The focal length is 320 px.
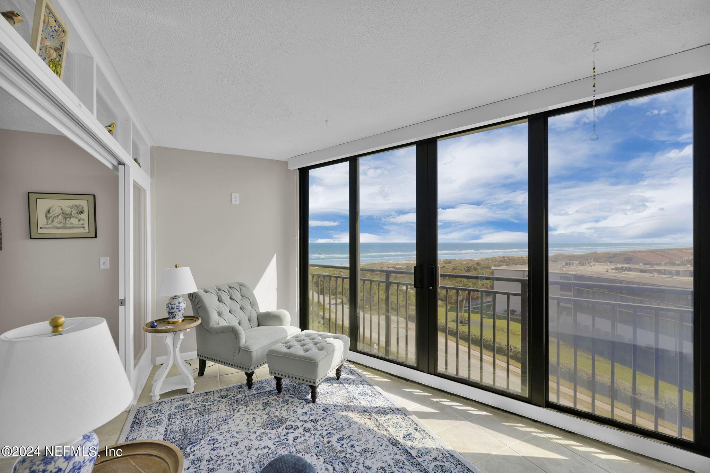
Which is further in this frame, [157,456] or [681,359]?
[681,359]

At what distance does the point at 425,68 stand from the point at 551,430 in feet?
8.85

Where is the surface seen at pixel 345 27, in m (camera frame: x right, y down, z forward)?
(-0.05, -1.08, 1.68)

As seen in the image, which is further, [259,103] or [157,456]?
[259,103]

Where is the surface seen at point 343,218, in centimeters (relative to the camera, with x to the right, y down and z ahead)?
(-14, -22, 396)

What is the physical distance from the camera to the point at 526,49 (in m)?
1.86

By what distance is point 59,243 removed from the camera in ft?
5.50

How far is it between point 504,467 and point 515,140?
2.37 meters

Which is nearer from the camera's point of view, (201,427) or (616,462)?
(616,462)

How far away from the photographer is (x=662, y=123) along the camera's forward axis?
2.12 m

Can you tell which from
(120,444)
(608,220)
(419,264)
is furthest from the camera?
(419,264)

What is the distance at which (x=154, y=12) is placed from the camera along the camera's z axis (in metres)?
1.56

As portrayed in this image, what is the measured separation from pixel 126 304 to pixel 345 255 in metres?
2.22

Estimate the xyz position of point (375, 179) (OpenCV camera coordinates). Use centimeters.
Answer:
(24, -65, 368)

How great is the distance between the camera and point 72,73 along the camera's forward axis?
166cm

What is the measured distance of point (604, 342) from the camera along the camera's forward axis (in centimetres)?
230

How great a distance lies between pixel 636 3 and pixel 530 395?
2.54 meters

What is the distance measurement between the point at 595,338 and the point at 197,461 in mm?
2809

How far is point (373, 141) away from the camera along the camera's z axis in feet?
11.3

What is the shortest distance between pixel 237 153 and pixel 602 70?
3662 mm

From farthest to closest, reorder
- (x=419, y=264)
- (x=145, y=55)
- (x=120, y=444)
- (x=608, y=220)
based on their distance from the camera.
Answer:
(x=419, y=264) > (x=608, y=220) > (x=145, y=55) > (x=120, y=444)

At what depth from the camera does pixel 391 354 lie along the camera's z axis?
3607 millimetres

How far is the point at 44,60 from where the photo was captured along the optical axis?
1237mm
